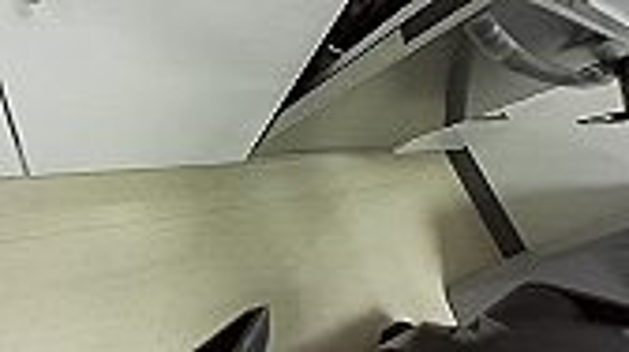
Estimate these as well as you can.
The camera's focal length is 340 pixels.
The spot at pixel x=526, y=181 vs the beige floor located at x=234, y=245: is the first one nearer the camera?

no

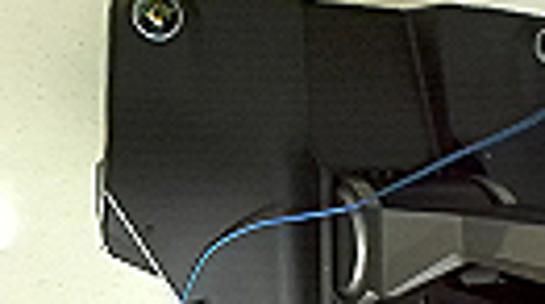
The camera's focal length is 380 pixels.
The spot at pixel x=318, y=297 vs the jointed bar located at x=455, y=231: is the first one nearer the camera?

no

